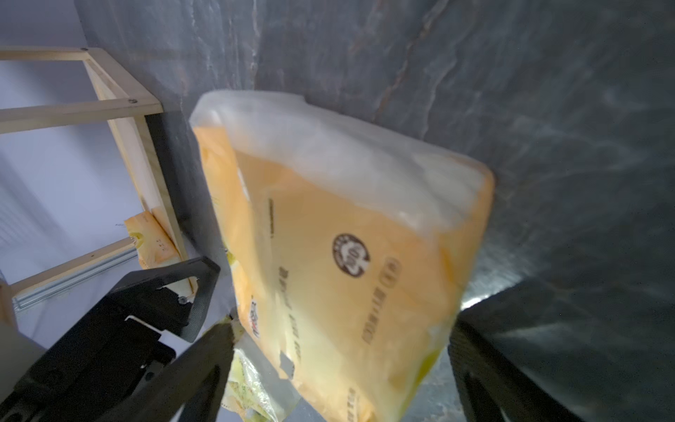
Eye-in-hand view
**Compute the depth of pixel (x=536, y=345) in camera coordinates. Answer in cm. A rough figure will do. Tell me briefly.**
8 centimeters or so.

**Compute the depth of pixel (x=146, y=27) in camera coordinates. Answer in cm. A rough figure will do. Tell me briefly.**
19 centimeters or so.

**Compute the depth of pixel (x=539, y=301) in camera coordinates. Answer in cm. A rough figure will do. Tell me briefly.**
7 centimeters or so.

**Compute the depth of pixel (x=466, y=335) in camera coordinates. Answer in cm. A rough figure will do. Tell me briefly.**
8 centimeters or so.

